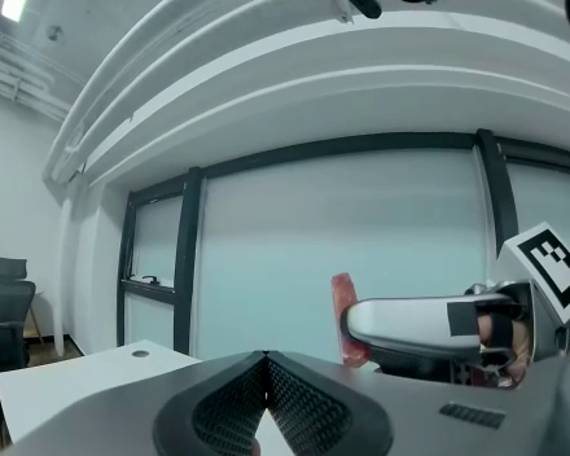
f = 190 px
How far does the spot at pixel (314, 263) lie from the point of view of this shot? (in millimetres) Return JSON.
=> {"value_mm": 911}
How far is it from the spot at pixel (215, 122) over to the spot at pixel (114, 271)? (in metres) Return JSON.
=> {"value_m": 1.556}
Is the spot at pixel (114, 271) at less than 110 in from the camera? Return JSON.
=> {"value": true}
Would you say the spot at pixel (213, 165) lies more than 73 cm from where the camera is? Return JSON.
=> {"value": true}
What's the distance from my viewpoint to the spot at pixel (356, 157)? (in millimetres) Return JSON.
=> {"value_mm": 958}
